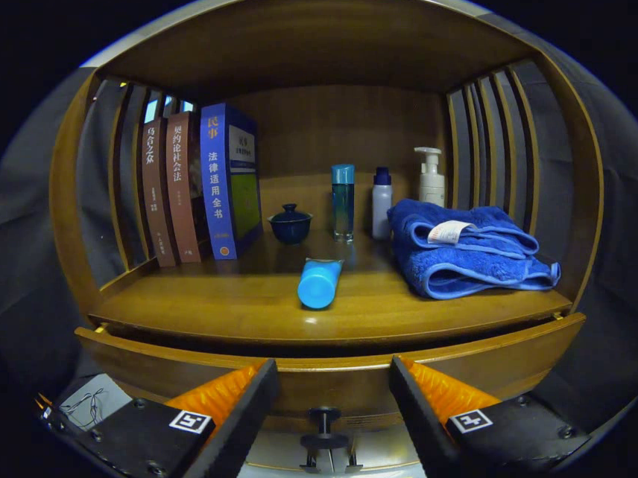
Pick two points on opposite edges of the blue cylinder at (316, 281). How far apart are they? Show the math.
True span ≈ 3.0 cm
Opposite edges: (301, 277), (335, 286)
Apparent span = √((335 − 301)² + (286 − 277)²) = 35 px
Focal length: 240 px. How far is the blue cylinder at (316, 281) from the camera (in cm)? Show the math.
Depth = focal length × true span / apparent span = 240 × 3.0 / 35 = 20.6 cm
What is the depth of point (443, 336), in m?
0.16
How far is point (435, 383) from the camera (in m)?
0.10
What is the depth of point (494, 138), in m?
0.27
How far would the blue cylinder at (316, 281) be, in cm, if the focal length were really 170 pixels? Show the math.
Depth = focal length × true span / apparent span = 170 × 3.0 / 35 = 14.6 cm
